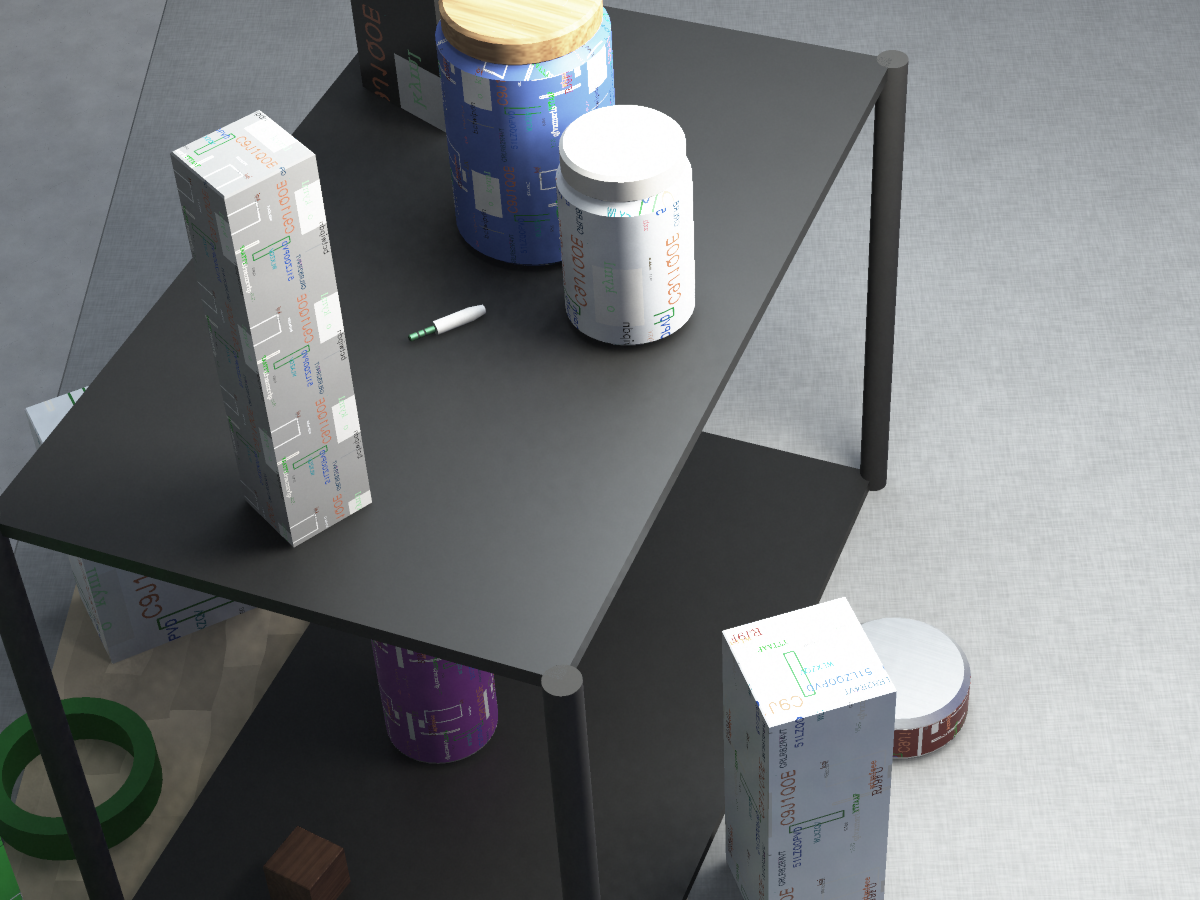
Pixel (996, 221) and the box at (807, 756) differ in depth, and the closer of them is the box at (807, 756).
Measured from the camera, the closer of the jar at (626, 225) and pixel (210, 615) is the jar at (626, 225).
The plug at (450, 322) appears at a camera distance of 1.15 m.
